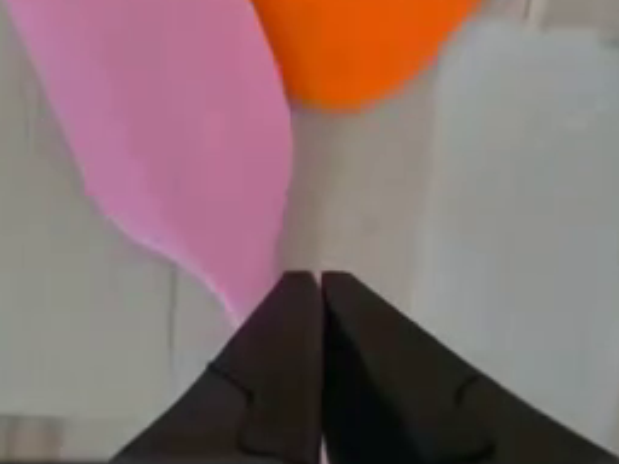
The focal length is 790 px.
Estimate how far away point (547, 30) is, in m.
0.13
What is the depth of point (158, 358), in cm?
14.5
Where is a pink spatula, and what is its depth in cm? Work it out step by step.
Location: (160, 71)
Edge pixels: (72, 146), (273, 58)
Apparent span = √((273 − 72)² + (146 − 58)²) = 219 px
Actual span ≈ 3.7 cm
Distance = focal length × actual span / apparent span = 790 × 3.7 / 219 = 13.3 cm
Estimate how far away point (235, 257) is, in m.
0.13
